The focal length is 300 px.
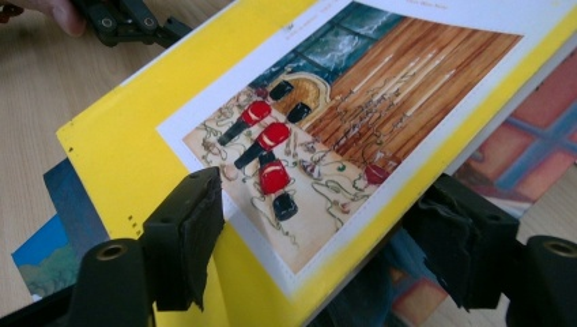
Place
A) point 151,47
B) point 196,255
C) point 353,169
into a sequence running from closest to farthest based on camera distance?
point 196,255
point 353,169
point 151,47

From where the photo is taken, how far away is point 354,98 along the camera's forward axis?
103 millimetres

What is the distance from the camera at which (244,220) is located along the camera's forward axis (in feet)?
0.294

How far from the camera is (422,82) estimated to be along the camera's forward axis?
9.8 cm

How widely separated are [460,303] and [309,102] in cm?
7.5

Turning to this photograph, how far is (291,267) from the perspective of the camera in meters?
0.081

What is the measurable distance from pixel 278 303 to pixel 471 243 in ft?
0.161

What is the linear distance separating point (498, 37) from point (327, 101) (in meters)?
0.060

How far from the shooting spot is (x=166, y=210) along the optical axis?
68 millimetres

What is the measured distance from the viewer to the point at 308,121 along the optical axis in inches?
4.02

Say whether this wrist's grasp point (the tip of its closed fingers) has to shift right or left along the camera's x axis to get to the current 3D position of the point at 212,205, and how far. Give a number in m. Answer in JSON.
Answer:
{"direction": "left", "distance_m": 0.029}

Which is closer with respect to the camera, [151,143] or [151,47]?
[151,143]

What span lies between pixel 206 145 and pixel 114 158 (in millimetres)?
37

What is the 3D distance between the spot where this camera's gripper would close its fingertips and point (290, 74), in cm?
4.4

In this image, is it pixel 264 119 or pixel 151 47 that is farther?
pixel 151 47

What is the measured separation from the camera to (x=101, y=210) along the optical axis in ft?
0.326

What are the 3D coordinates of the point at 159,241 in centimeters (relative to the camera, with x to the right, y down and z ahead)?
(-2.7, 1.7, 6.3)

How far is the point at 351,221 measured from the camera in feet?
0.273

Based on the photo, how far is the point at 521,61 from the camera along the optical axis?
9.2 cm

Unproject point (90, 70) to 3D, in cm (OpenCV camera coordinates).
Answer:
(-16.7, -7.9, 24.9)

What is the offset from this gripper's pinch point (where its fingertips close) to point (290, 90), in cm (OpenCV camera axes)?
(-0.8, -3.5, 0.2)

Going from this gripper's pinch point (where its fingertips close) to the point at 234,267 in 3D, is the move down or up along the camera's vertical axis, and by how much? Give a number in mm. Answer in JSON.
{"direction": "down", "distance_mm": 23}

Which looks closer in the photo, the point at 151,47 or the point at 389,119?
the point at 389,119

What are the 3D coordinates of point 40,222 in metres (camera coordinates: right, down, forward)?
(-0.165, 0.039, 0.195)

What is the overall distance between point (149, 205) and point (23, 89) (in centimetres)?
24.6

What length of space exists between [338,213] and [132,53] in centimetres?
24.6

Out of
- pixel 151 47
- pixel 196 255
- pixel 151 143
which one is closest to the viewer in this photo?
pixel 196 255
